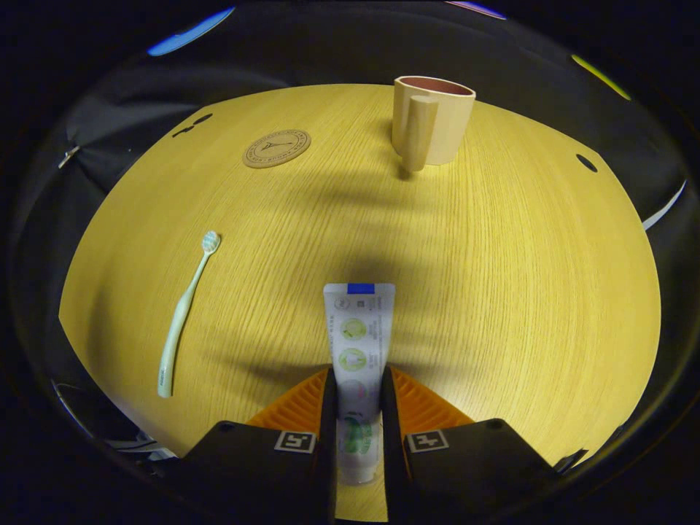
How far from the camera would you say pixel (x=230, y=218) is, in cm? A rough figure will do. 21cm
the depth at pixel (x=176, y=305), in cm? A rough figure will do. 16cm
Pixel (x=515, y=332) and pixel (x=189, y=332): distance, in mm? 263mm
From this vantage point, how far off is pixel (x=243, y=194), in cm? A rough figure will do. 22cm
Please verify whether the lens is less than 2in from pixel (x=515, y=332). no
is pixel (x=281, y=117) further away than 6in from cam yes
